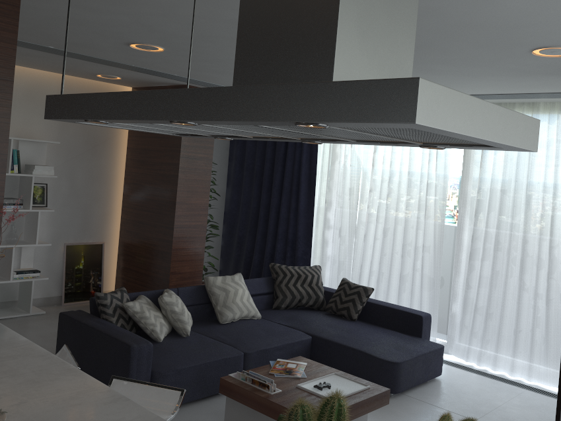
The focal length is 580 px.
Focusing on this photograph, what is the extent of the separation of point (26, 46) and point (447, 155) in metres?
4.06

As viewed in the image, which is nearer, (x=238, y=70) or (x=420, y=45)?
(x=238, y=70)

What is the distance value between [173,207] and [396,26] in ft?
17.8

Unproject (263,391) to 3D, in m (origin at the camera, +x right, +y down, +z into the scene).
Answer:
(-0.10, 1.13, 3.73)

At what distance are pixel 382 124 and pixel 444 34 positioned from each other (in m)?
2.63

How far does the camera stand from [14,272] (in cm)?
608

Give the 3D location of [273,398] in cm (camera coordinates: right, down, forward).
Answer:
(-4, 114, 364)

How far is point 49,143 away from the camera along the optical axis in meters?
6.40

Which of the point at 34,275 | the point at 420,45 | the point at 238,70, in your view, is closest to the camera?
the point at 238,70

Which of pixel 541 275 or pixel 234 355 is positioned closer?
pixel 234 355

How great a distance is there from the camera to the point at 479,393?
16.4 ft

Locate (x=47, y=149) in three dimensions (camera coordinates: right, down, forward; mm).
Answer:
(-2537, -669, 6393)

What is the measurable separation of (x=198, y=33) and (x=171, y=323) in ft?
7.70

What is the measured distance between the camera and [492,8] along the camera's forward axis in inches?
103

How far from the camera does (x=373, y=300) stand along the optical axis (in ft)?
19.4

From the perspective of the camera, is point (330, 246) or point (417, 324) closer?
point (417, 324)

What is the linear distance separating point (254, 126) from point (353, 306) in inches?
191

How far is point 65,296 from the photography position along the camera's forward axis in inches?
263

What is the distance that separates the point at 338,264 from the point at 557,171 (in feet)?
8.77

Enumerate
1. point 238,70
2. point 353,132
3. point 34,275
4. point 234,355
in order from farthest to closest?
1. point 34,275
2. point 234,355
3. point 238,70
4. point 353,132

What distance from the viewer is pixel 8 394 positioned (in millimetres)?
2360

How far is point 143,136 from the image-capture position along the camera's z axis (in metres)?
6.73

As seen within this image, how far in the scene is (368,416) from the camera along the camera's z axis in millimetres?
4335
